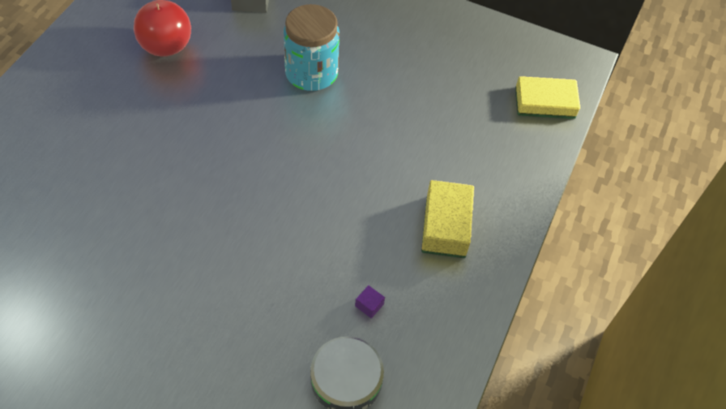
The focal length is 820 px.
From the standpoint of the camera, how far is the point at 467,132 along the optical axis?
46.58 inches

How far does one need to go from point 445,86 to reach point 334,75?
0.168 meters

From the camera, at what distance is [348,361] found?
94.6 cm

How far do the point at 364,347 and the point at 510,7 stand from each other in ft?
2.870

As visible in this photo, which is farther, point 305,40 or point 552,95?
point 552,95

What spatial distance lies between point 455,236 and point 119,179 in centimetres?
46.1

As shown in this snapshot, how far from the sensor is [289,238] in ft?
3.517

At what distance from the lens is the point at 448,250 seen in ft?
3.463

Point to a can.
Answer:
(347,374)

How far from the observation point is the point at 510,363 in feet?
6.217

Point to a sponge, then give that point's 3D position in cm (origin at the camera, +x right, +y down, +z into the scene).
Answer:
(448, 219), at (11.0, 1.9, 105.2)

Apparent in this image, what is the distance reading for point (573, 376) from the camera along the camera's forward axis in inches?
74.26

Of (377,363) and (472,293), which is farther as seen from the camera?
(472,293)

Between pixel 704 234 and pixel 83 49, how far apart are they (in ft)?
3.311

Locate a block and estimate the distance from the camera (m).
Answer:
(369, 301), 1.005 m

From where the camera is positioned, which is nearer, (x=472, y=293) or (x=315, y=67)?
(x=472, y=293)

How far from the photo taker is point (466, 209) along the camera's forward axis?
1062mm

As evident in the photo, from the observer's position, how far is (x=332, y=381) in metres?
0.932

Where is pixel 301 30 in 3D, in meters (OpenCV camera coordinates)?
(-0.086, -0.241, 1.131)

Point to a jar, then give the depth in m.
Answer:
(311,47), 1.135 m

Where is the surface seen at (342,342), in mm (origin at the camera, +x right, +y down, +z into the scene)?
(-24, 162, 958)
